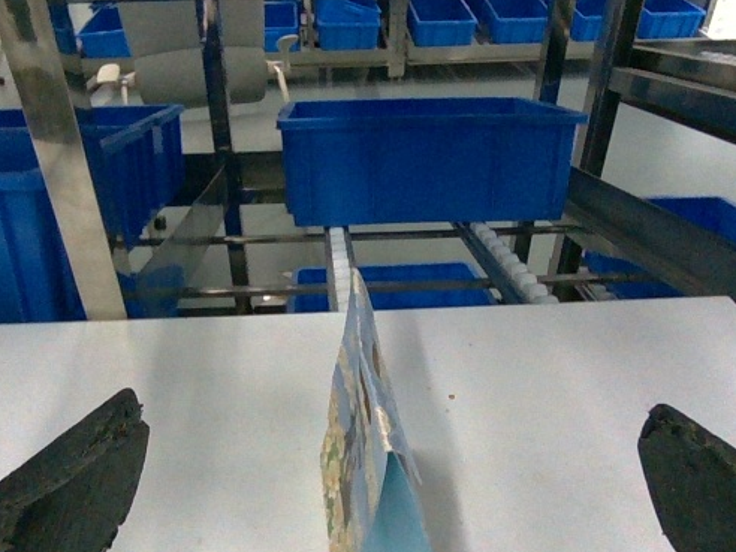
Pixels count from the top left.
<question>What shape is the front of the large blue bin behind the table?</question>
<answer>Rectangular</answer>
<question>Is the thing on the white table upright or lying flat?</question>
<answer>Upright</answer>
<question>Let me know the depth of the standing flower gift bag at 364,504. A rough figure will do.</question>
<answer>about 0.27 metres</answer>
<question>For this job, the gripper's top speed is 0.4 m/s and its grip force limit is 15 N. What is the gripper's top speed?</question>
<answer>The gripper's top speed is 0.4 m/s.</answer>
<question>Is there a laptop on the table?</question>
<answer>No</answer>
